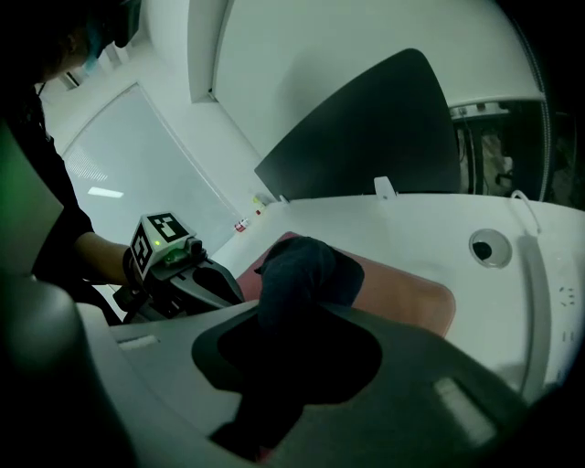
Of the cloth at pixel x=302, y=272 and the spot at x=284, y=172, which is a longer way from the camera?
the spot at x=284, y=172
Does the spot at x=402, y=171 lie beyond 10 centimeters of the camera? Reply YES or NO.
YES
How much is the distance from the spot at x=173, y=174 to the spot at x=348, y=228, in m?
1.102 meters
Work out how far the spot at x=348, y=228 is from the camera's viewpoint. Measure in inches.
11.5 inches
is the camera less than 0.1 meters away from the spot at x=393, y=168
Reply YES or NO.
NO
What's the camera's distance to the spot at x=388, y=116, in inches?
6.2 inches
